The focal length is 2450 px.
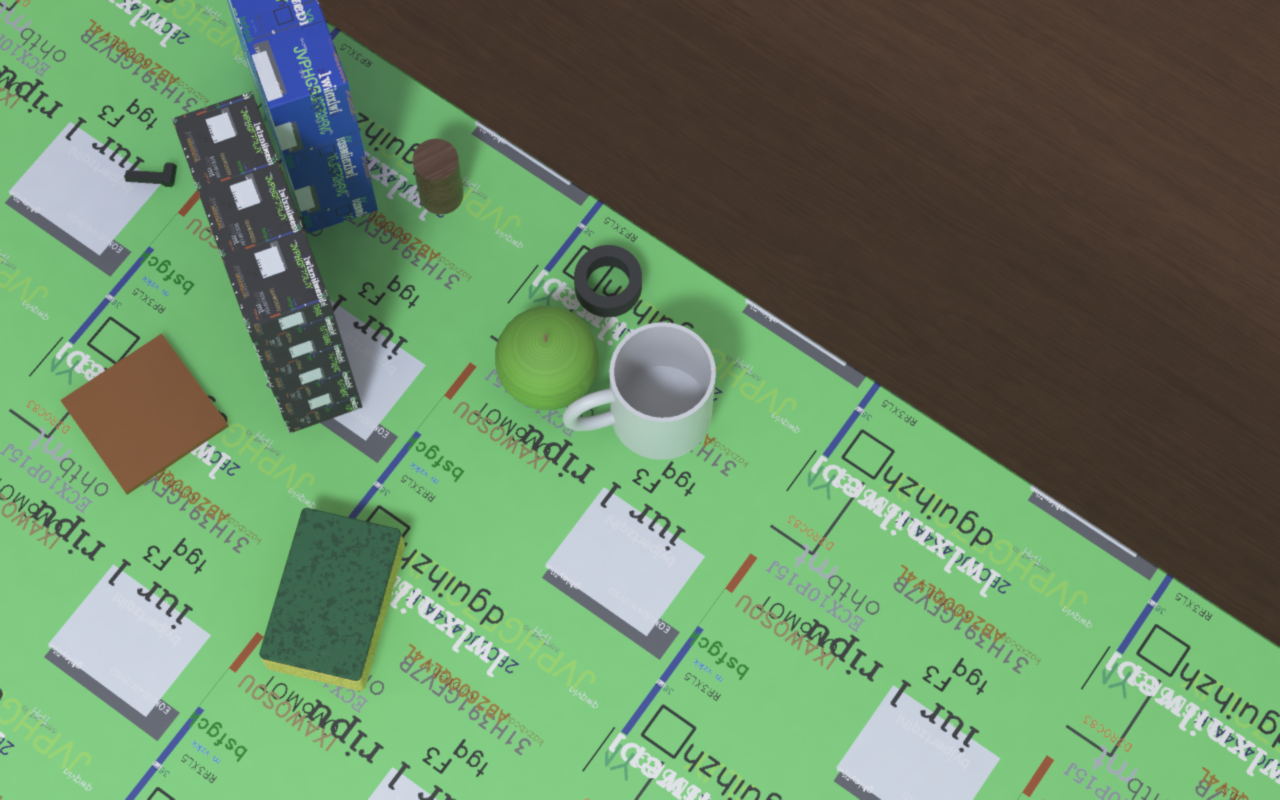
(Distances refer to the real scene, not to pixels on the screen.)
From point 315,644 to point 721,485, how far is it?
12.25 inches

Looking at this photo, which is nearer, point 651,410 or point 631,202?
point 651,410

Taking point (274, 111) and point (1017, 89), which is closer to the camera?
point (274, 111)

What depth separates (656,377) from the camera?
70.19 inches

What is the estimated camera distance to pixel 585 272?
1.794 meters

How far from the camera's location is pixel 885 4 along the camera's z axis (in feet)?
9.339

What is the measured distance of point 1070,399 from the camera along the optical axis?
8.800 feet

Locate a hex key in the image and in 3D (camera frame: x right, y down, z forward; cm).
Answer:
(154,177), at (-36.3, -16.6, 183.0)

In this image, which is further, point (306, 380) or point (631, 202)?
point (631, 202)

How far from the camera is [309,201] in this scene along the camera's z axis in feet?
5.826

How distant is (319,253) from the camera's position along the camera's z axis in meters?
1.819

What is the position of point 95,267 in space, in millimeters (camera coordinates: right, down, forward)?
(-404, -98, 1815)

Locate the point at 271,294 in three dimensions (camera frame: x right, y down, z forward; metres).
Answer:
(-0.238, -0.068, 1.582)

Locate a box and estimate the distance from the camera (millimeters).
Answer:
(268,261), 1590 millimeters

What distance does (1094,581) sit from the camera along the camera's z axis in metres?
1.737

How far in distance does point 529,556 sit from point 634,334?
6.96 inches

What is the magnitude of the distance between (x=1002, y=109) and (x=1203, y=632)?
1.186m

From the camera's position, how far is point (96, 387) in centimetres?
177.6

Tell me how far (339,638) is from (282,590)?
0.175 feet
